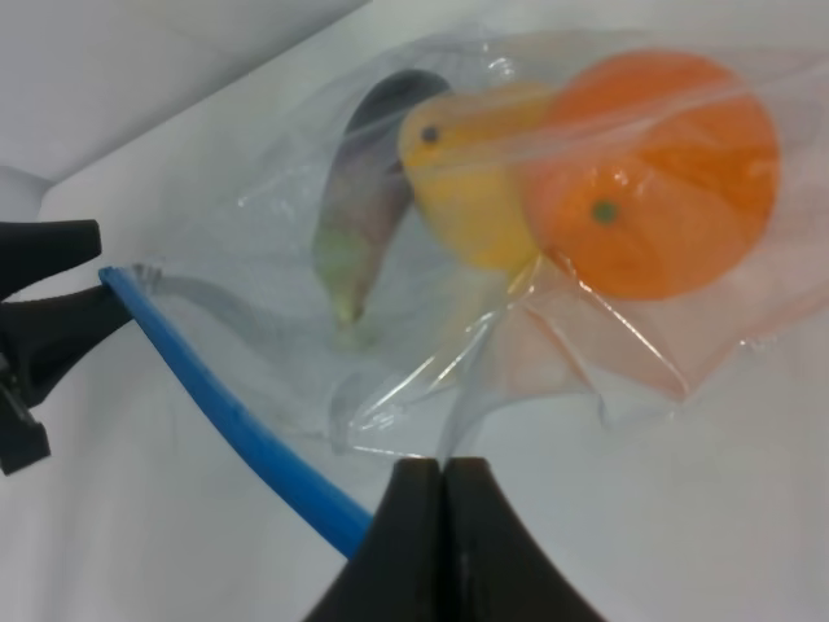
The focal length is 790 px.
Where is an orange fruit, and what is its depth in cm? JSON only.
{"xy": [652, 197], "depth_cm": 28.6}
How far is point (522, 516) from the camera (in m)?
0.317
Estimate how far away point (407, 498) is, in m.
0.101
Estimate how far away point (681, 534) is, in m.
0.270
